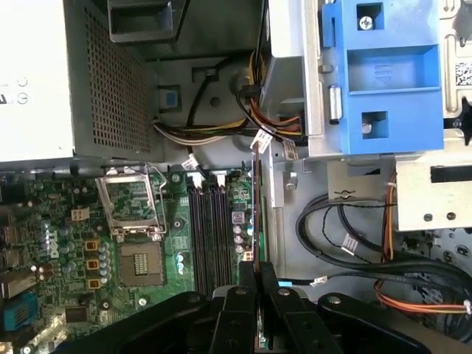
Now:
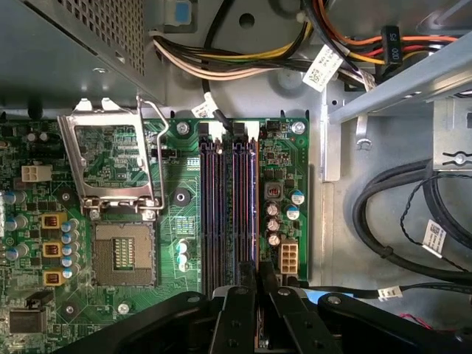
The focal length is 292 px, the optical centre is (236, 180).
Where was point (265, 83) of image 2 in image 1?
[230, 141]
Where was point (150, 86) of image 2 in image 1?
[153, 156]
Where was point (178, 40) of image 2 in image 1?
[170, 120]
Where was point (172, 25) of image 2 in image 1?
[164, 108]
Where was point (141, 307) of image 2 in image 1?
[154, 301]
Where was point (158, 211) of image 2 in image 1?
[163, 234]
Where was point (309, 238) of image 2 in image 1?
[266, 247]
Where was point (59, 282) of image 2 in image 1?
[98, 286]
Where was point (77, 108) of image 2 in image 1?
[107, 173]
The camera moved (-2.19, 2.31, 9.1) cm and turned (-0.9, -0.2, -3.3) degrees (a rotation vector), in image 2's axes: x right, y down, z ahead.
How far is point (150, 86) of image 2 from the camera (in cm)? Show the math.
Same point in image 1: (153, 156)
Lens distortion: small
Without the rotation = (153, 156) rotated by (0.9, 0.2, 3.3) degrees = (156, 147)
Parallax in y = 147 - 86 = 61 px
Pixels from centre = 147 - 180 = -33 px
Depth = (focal length * move down - pixels from centre * move ahead) / parallax = (292 * 2.31 - (-33) * 9.1) / 61 = (674.52 - (-300.3)) / 61 = 974.82 / 61 = 16.0 cm
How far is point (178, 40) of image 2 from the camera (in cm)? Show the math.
Same point in image 1: (170, 120)
Lens distortion: small
Without the rotation = (170, 120) rotated by (0.9, 0.2, 3.3) degrees = (175, 112)
Parallax in y = 112 - 40 = 72 px
Pixels from centre = 112 - 180 = -68 px
Depth = (focal length * move down - pixels from centre * move ahead) / parallax = (292 * 2.31 - (-68) * 9.1) / 72 = (674.52 - (-618.8)) / 72 = 1293.32 / 72 = 18.0 cm
